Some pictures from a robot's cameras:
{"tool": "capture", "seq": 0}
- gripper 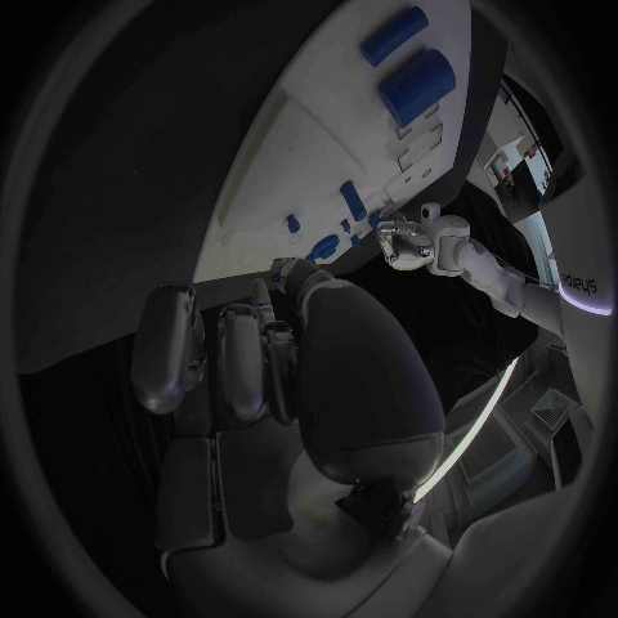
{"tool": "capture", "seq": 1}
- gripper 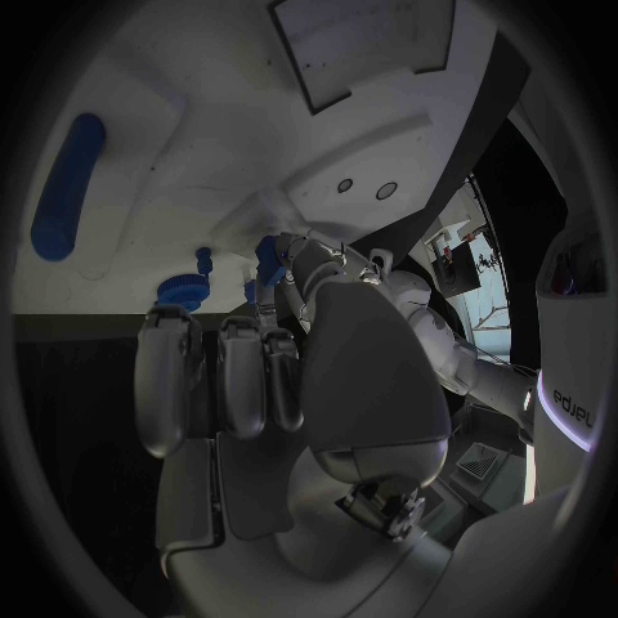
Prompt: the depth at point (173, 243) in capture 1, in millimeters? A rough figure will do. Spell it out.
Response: One hundred seven millimetres

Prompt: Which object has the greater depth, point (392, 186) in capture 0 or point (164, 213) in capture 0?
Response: Point (392, 186) in capture 0

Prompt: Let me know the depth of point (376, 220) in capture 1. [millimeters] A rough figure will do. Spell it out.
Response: One hundred ninety-two millimetres

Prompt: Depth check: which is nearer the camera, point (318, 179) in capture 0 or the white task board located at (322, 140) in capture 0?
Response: The white task board located at (322, 140) in capture 0

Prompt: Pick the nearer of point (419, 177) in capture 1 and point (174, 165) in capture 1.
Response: Point (174, 165) in capture 1

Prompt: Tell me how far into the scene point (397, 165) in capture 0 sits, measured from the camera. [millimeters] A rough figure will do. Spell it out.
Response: One hundred ninety-seven millimetres

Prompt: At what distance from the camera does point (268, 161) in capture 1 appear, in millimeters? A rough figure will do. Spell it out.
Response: Eighty-seven millimetres

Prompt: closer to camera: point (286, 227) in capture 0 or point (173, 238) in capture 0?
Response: Point (173, 238) in capture 0

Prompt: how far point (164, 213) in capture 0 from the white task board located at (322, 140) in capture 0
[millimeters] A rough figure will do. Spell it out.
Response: One hundred forty-seven millimetres

